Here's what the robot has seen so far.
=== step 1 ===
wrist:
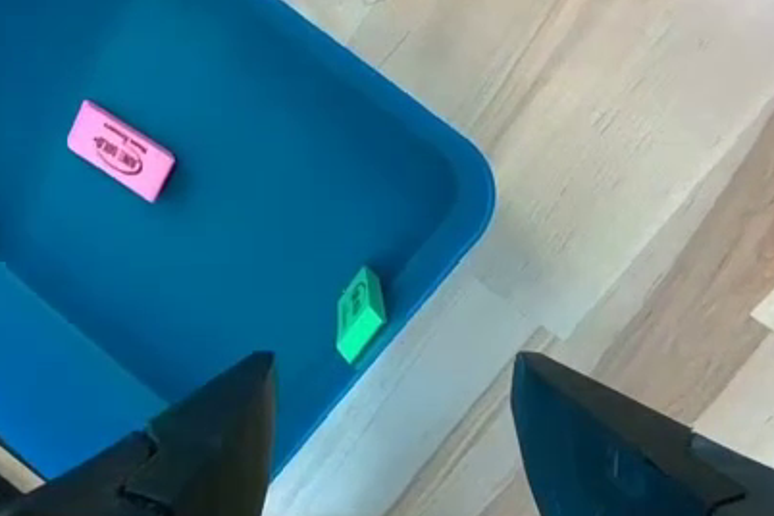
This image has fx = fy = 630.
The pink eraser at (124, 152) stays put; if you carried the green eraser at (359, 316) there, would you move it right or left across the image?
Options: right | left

left

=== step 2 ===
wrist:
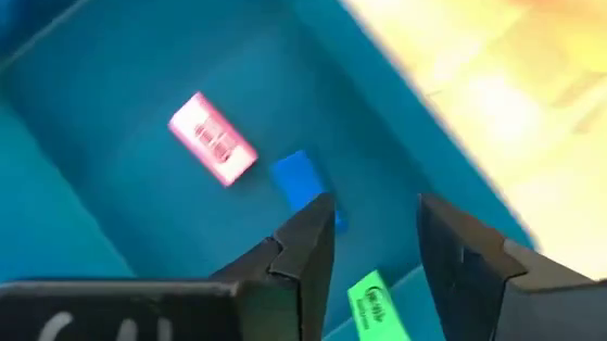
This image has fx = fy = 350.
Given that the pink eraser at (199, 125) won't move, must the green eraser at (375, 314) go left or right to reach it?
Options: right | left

left

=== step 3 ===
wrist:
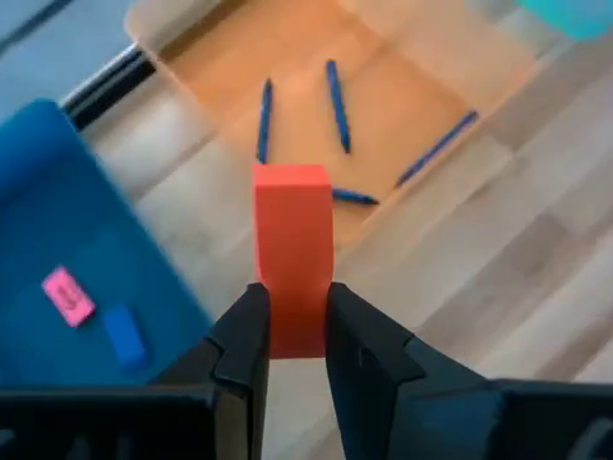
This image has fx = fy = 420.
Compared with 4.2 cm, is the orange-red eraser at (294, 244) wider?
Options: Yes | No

No

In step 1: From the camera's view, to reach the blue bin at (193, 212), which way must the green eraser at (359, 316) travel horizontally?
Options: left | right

left

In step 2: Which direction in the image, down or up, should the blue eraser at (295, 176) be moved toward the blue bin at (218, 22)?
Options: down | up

up

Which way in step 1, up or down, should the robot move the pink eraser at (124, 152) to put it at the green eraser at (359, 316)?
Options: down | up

down

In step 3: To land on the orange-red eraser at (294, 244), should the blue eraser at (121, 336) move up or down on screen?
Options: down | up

up

